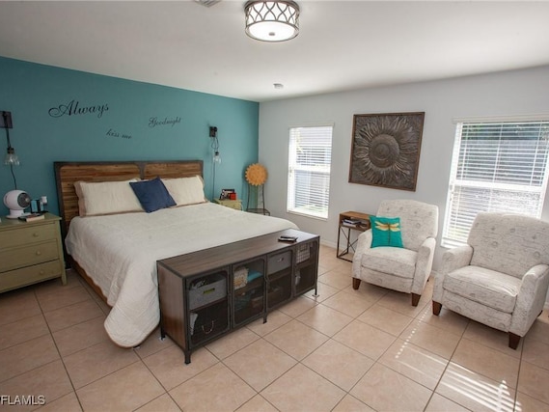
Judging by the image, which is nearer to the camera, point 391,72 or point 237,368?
point 237,368

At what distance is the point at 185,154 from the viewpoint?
4.59m

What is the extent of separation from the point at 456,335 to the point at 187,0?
319cm

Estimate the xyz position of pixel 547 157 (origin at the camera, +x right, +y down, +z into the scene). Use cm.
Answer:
(263, -46, 271)

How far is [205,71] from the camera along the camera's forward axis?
10.9 ft

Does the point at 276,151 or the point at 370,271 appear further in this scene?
the point at 276,151

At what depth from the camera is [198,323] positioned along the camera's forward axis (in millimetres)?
2206

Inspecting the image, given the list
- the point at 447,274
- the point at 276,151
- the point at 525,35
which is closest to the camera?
the point at 525,35

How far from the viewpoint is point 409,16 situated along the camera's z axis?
1817 millimetres

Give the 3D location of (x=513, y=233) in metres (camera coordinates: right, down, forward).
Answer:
(2.28, 0.27, 2.69)

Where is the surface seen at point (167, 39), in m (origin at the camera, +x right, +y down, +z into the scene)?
(-0.84, -1.32, 2.37)

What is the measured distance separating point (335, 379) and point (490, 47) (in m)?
2.76

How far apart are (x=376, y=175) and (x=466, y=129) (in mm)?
1151

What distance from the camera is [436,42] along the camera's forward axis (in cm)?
220

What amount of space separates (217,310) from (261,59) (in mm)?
2295

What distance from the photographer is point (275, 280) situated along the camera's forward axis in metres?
2.72

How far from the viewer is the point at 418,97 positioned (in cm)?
347

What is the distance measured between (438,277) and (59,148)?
428 centimetres

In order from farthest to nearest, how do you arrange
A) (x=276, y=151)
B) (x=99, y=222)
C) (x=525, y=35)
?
(x=276, y=151) > (x=99, y=222) > (x=525, y=35)

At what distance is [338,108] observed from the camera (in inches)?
168

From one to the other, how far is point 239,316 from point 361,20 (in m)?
2.36

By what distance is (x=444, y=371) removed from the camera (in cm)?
204

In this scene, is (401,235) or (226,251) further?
(401,235)
